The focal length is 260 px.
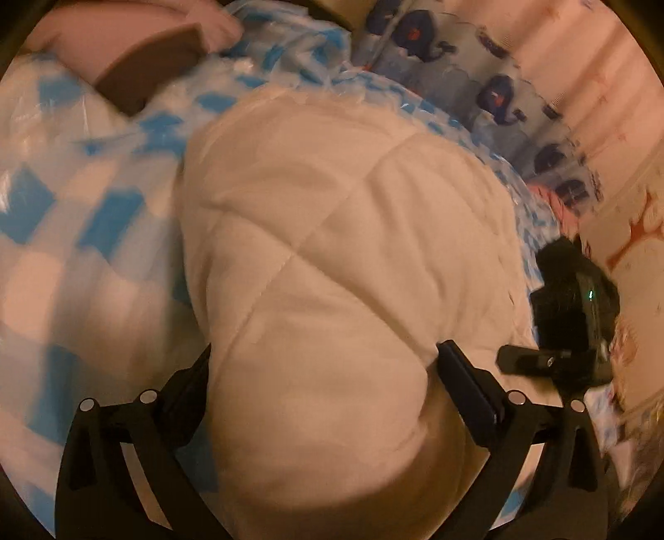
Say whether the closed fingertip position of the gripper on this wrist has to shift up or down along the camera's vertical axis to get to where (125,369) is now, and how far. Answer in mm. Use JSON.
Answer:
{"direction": "down", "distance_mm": 23}

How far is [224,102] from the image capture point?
1.027ft

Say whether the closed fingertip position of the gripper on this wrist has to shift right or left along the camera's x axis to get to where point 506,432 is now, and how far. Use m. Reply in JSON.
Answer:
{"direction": "right", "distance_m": 0.051}

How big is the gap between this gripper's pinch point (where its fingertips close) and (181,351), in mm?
93

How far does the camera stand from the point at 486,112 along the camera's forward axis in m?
0.741

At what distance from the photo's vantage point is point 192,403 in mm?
72

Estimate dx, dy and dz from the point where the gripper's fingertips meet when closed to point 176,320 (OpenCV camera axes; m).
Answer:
(-0.099, -0.002, 0.012)

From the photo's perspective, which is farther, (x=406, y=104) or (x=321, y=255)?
(x=406, y=104)

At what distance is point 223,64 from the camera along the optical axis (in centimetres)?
33.9

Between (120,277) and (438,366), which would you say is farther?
(120,277)

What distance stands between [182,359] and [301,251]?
0.109 meters

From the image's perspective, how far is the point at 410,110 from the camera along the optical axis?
24.17 inches

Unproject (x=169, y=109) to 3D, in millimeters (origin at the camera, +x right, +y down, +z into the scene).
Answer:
(-220, -221, 246)

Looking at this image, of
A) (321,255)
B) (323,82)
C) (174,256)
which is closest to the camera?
(321,255)

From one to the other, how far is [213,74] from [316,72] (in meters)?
0.221

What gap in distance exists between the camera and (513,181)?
79.3 centimetres

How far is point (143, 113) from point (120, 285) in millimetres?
247

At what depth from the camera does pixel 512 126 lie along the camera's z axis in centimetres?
77.8

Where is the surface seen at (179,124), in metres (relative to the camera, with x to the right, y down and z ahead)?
(-0.193, -0.187, 0.247)

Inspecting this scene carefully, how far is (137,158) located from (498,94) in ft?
3.820

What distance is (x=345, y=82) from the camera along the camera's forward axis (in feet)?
1.636

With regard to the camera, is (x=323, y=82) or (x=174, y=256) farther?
(x=323, y=82)

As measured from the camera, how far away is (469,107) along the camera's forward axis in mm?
746

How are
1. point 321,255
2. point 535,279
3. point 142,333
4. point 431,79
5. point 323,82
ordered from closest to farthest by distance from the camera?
point 321,255
point 142,333
point 323,82
point 535,279
point 431,79

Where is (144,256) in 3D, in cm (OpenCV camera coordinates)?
(-13.3, -1.1, 14.7)

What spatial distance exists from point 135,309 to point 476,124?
1134 millimetres

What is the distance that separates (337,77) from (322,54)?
0.102 meters
